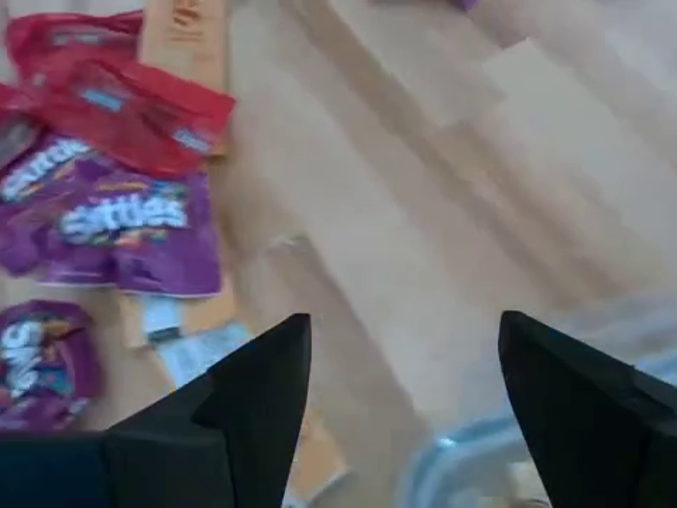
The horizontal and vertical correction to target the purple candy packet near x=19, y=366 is 5.7in to the left and 1.8in down.
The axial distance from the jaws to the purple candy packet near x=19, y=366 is 2.1in.
